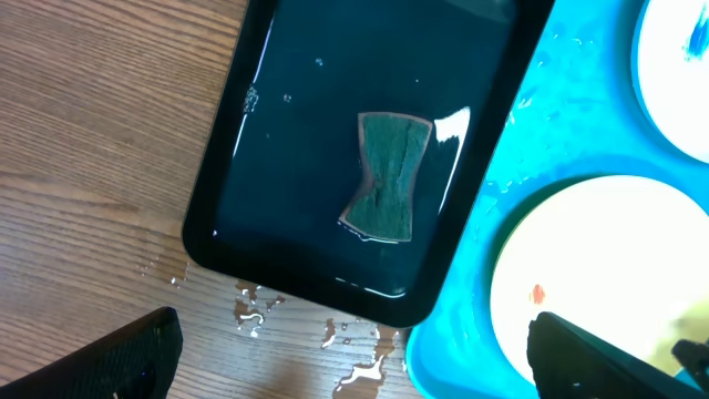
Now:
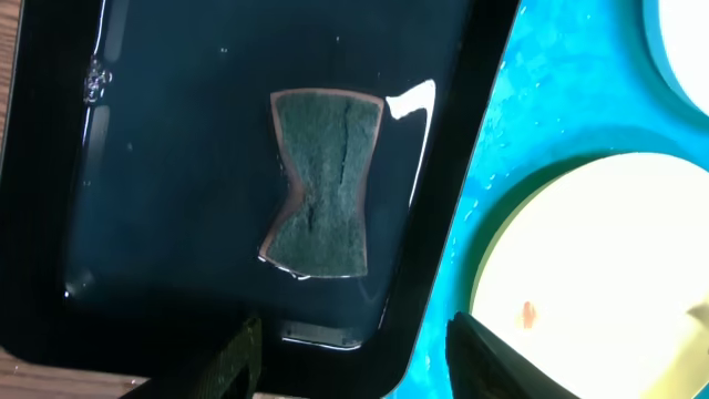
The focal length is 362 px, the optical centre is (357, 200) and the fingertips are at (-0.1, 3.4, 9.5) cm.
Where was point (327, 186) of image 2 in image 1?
[390, 176]
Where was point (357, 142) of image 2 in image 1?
[412, 149]
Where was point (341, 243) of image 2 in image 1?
[396, 216]
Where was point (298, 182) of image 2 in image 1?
[370, 173]
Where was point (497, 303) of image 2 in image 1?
[512, 281]
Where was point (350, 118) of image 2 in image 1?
[409, 133]
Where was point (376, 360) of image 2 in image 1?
[413, 304]
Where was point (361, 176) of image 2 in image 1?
[413, 172]
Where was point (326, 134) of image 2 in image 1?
[393, 143]
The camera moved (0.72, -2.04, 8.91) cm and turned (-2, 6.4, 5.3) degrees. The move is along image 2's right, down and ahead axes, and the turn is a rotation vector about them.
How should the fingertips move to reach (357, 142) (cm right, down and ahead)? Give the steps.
Match in image 1: (412, 149)
Lens distortion: small
Corrected for the turn = (412, 149) rotated by (2, -6.4, -5.3) degrees = (366, 134)
Shift in x = 366 - 357 = 9 px, too small to triangulate
Depth by eye ≈ 17.4 cm
Right of the camera = (x - centre x) × depth / focal length = (357 - 357) × 17.4 / 362 = 0.0 cm
Down from the camera = (y - centre y) × depth / focal length = (142 - 200) × 17.4 / 362 = -2.8 cm
Offset = (right, down, depth) - fingertips = (0.0, -2.8, 17.4) - (-0.1, 3.4, 9.5) = (0.1, -6.2, 7.9) cm
Is that point where the fingertips would close? no
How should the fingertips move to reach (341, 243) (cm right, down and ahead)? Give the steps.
Match in image 1: (396, 216)
Lens distortion: small
Corrected for the turn = (396, 216) rotated by (2, -6.4, -5.3) degrees = (356, 202)
Shift in y = 202 - 243 = -41 px
Pixels from centre = 202 - 200 = 2 px
Depth = (focal length × move down - pixels from centre × move ahead) / shift = (362 × (-2.04) - 2 × 8.91) / (-41) = (-738.48 - 17.82) / (-41) = -756.3 / (-41) = 18.4 cm
Right of the camera = (x - centre x) × depth / focal length = (341 - 357) × 18.4 / 362 = -0.8 cm
Down from the camera = (y - centre y) × depth / focal length = (243 - 200) × 18.4 / 362 = 2.2 cm
Offset = (right, down, depth) - fingertips = (-0.8, 2.2, 18.4) - (-0.1, 3.4, 9.5) = (-0.7, -1.2, 8.9) cm
Is that point where the fingertips would close? no
